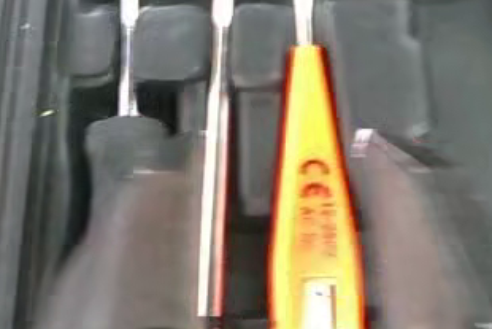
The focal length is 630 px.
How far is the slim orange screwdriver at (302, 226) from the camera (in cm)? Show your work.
Actual span ≈ 1.7 cm
Edge pixels: (272, 227), (357, 226)
Apparent span = sqrt((357 - 272)^2 + (227 - 226)^2) = 85 px
Distance from the camera = focal length * actual span / apparent span = 630 * 1.7 / 85 = 12.6 cm
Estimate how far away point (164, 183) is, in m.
0.100
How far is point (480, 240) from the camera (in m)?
0.084
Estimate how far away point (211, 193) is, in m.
0.131
